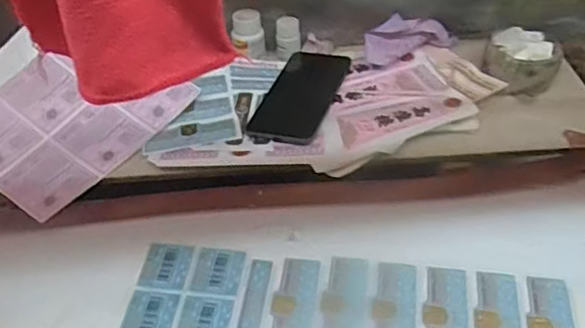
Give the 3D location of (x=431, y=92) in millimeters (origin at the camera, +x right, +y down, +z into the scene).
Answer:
(154, -79, 668)

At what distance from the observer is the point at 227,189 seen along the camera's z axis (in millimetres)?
600

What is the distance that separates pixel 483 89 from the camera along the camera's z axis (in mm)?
662

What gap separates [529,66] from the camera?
0.658 m

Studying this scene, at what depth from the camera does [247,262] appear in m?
0.552

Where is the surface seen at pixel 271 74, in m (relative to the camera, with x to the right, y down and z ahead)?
(-0.025, -0.107, 0.715)

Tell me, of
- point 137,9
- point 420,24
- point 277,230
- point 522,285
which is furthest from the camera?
point 420,24

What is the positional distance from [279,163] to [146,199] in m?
0.138

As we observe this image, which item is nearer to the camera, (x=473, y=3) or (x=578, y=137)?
(x=578, y=137)

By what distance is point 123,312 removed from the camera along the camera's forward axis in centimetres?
52.3

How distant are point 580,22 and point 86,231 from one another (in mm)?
652

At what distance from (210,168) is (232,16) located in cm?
20.7

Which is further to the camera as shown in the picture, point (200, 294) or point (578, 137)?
point (578, 137)

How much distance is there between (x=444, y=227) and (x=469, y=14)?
1.074ft

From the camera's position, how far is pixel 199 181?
608mm

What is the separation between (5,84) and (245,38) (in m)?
0.275

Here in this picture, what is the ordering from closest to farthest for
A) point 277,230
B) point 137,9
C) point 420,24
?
point 137,9 < point 277,230 < point 420,24

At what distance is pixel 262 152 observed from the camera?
2.016 feet

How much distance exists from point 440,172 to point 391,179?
1.99 inches

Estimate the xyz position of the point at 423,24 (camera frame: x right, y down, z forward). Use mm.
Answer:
(154, -164, 707)

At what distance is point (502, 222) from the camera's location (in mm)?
565

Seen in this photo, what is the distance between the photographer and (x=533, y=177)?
0.595 meters

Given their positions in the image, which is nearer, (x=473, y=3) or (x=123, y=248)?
(x=123, y=248)
